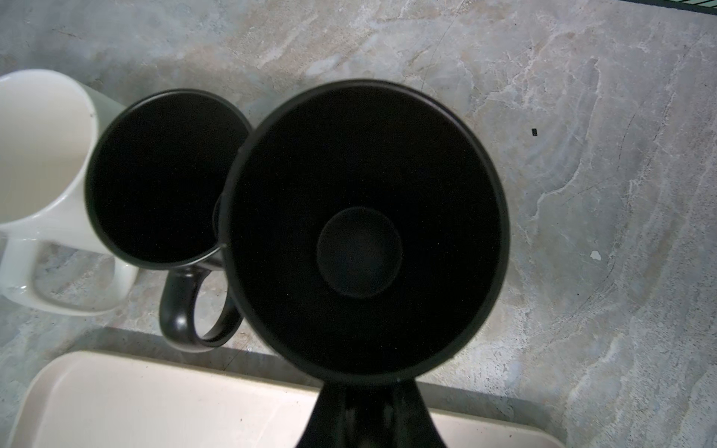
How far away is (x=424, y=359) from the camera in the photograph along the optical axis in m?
0.070

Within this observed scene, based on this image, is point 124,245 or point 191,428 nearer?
point 124,245

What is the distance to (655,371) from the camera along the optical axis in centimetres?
19.1

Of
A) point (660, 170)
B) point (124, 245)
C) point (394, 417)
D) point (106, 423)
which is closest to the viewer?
point (394, 417)

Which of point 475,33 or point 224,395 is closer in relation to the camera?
point 224,395

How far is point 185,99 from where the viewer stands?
0.124 meters

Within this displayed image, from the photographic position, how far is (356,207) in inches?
6.08

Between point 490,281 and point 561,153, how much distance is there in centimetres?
21.1

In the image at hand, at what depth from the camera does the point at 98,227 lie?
0.358 feet

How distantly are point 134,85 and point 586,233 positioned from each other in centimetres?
41.5

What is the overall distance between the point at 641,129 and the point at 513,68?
0.125 m

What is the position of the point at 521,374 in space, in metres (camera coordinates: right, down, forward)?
(0.114, 0.109, 0.189)

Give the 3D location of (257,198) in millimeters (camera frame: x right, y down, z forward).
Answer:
(-39, -7, 88)

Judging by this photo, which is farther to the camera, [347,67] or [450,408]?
[347,67]

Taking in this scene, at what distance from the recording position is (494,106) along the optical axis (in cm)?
23.0

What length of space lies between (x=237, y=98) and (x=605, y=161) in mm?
332

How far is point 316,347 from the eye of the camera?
0.267 feet

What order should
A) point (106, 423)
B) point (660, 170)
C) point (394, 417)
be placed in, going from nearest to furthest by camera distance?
point (394, 417) → point (106, 423) → point (660, 170)

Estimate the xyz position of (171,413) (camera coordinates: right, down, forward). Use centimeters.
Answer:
(-13.9, 12.8, 17.8)

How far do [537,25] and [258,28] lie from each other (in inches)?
10.71

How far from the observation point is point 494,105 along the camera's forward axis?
231 millimetres

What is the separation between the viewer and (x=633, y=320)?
198 mm

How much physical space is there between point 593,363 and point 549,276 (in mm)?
66
